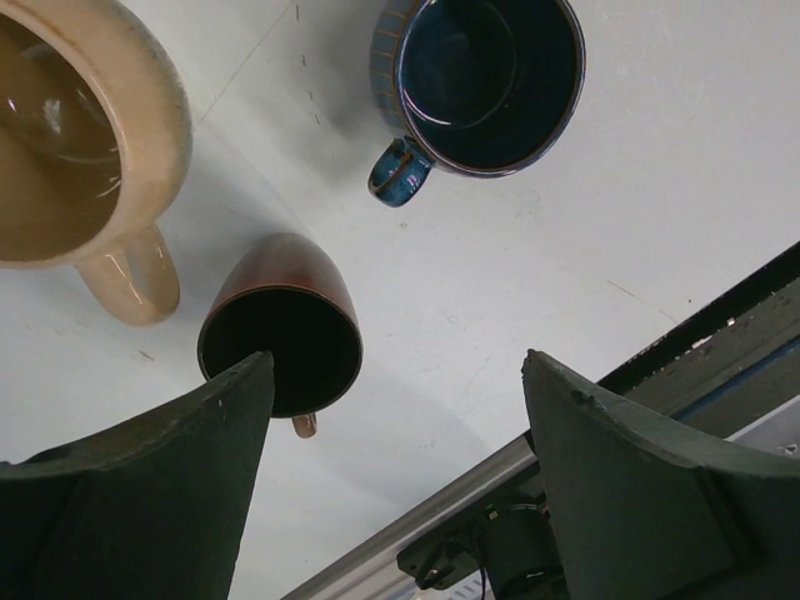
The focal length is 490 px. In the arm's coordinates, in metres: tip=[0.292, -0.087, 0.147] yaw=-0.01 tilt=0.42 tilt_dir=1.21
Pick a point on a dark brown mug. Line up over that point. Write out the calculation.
Dark brown mug: pixel (273, 319)
Where the gripper would land: (362, 221)
Error right in the image ≈ -0.052 m
Error up in the image ≈ -0.041 m
Image right, in the arm's axes = (cos(yaw), sin(yaw)) = (cos(-0.01), sin(-0.01)) = (1.000, -0.010)
Image up, in the arm's axes = (-sin(yaw), cos(yaw)) = (0.010, 1.000)
Move = error right × image right + error up × image up = -0.052 × (1.000, -0.010) + (-0.041) × (0.010, 1.000) = (-0.052, -0.040) m
New position = tip + move = (0.292, -0.087) + (-0.052, -0.040) = (0.240, -0.127) m
Distance to move = √((-0.052)² + (-0.040)²) = 0.066 m
Lined up already (within 0.02 m)? 0.066 ≥ 0.02, so no
